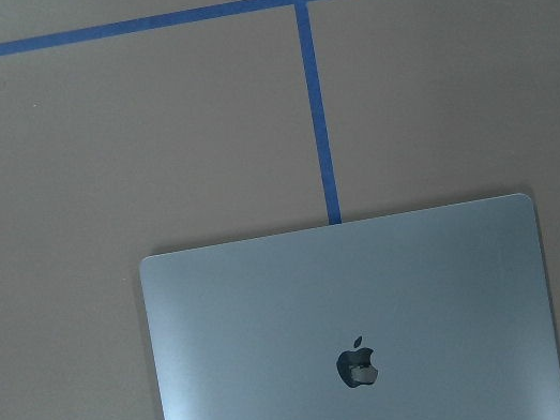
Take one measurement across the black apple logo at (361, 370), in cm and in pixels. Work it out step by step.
Real span ≈ 3.2 cm
Endpoints: (346, 352), (372, 383)
Span in pixels = √((372 − 346)² + (383 − 352)²) = 40 px
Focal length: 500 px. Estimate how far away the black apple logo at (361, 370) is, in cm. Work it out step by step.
Depth = focal length × real span / span in pixels = 500 × 3.2 / 40 = 40.0 cm
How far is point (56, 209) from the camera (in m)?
0.401
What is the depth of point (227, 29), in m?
0.395
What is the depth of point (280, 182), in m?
0.396
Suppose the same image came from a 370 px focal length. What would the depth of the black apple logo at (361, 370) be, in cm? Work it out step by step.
Depth = focal length × real span / span in pixels = 370 × 3.2 / 40 = 29.6 cm
